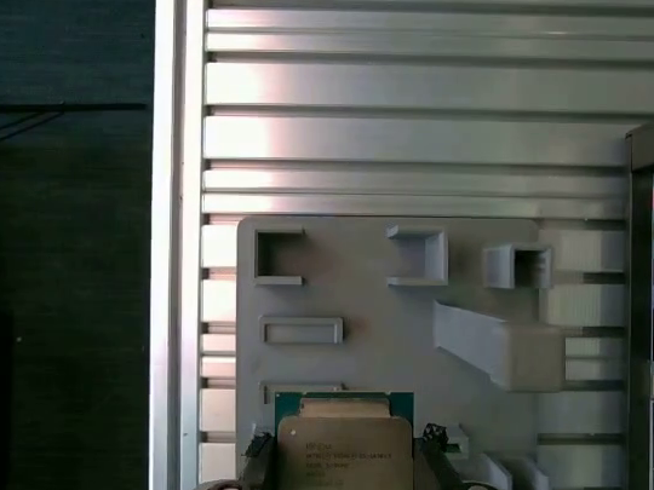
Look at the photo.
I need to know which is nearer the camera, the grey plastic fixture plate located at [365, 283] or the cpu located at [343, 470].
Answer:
cpu
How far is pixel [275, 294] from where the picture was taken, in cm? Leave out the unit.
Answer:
34.1
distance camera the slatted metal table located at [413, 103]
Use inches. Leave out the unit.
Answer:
14.1
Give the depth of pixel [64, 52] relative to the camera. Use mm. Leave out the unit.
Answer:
1195
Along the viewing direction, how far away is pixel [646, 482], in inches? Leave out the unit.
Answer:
13.2
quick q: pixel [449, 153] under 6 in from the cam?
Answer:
nope
